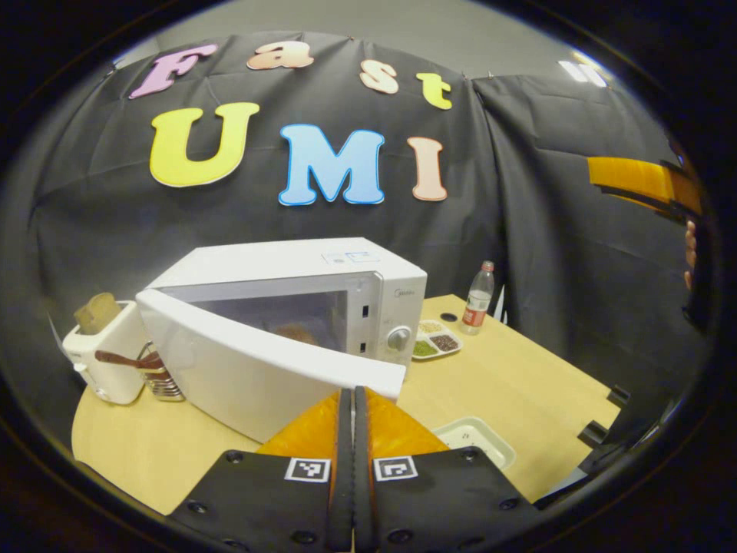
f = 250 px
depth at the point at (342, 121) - 70 centimetres.
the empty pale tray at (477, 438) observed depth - 30 centimetres.
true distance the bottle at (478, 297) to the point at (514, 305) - 50 centimetres.
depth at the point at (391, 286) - 36 centimetres.
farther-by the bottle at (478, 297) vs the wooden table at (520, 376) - 16 centimetres.
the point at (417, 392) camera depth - 44 centimetres.
